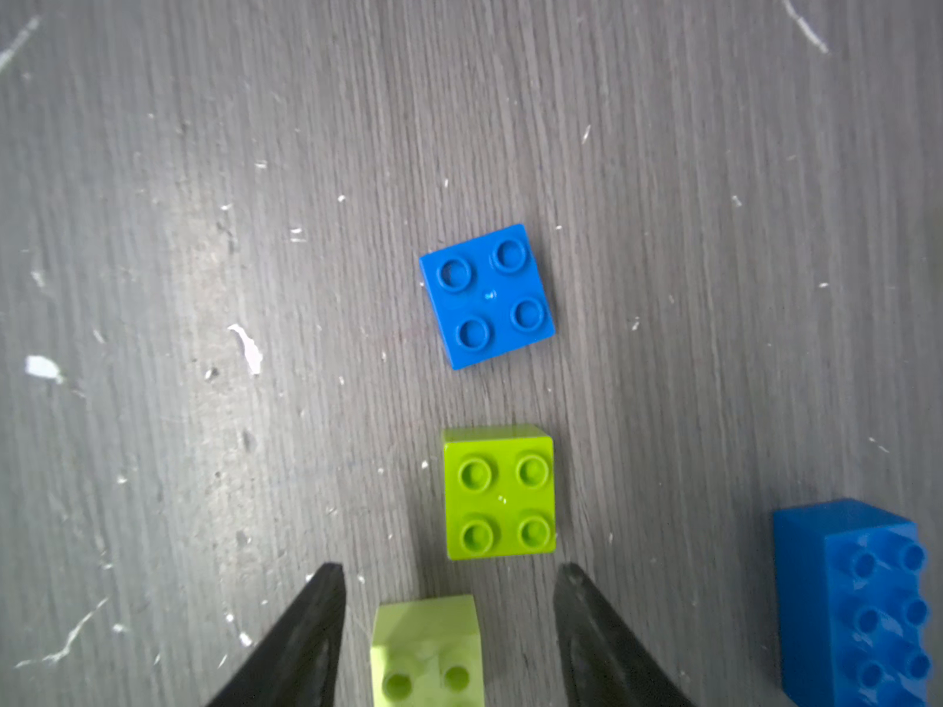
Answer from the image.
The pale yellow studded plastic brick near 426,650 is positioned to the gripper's left.
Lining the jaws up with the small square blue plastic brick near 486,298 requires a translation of 6 mm right and 52 mm up.
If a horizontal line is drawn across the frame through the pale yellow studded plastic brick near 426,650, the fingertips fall above it.
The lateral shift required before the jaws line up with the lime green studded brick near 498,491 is 9 mm right.
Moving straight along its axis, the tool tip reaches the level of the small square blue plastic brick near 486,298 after 43 mm.
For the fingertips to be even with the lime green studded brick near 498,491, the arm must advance 22 mm.
